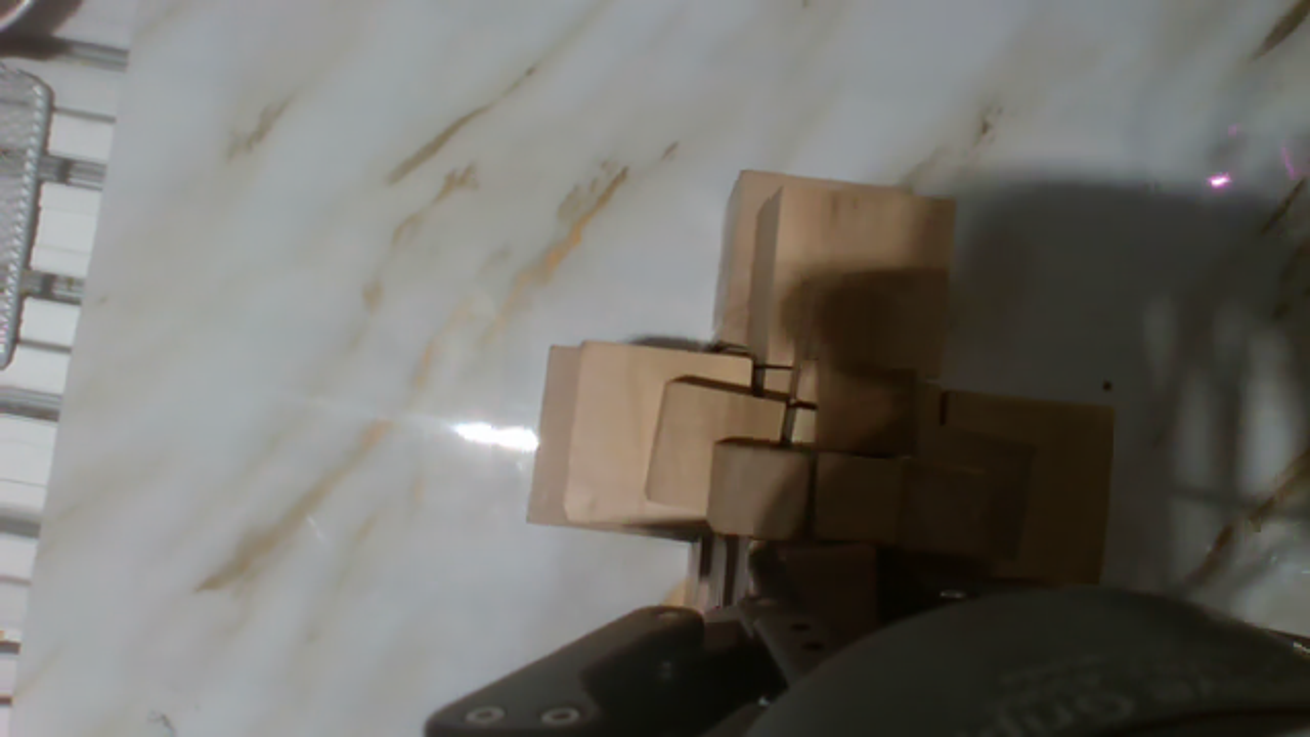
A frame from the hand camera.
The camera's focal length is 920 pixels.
The small tan block at (762, 471) lies at roughly 0.21 m from the camera.
In reality, the small tan block at (762, 471) is 0.02 m wide.
